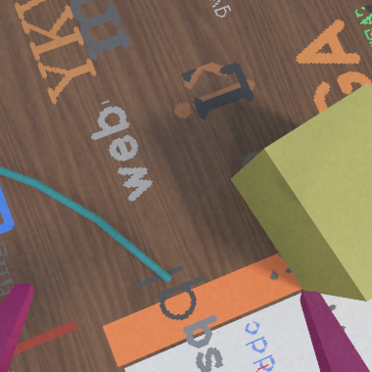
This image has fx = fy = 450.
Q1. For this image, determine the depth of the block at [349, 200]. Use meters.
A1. 0.154 m.

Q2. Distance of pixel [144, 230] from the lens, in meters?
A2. 0.201 m.

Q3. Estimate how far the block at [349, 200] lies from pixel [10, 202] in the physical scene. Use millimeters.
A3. 140 mm.

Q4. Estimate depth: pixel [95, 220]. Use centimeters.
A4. 19.6 cm.

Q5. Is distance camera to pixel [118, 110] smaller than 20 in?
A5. Yes.

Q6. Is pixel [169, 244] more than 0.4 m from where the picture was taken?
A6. No.

